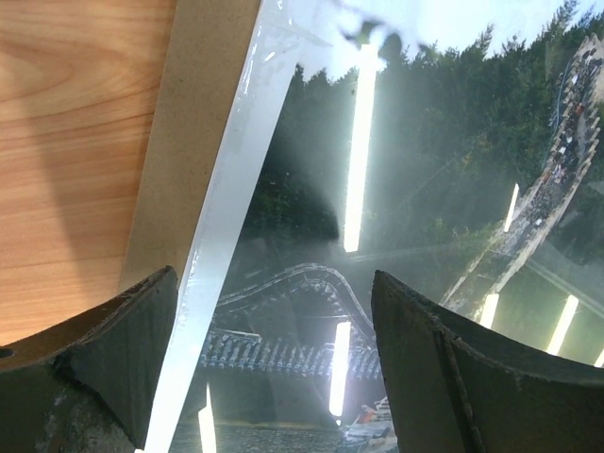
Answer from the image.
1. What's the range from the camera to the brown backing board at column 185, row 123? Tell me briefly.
About 134 mm from the camera.
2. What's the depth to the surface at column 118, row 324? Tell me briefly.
About 90 mm.
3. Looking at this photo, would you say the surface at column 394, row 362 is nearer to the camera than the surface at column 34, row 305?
yes
